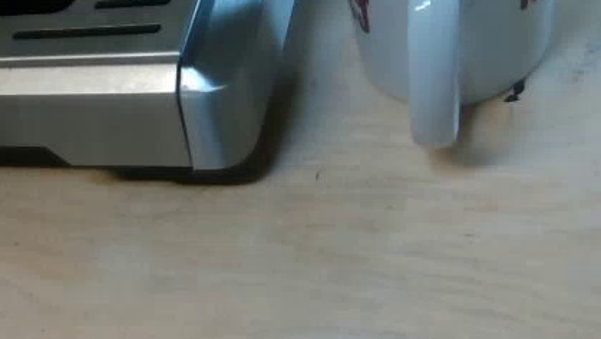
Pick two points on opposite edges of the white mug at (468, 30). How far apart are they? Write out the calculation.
True size ≈ 7.7 cm
Edges: (356, 30), (551, 30)
Apparent size = 551 - 356 = 195 px
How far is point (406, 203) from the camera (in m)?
0.34
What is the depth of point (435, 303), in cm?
31.6
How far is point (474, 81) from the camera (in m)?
0.35
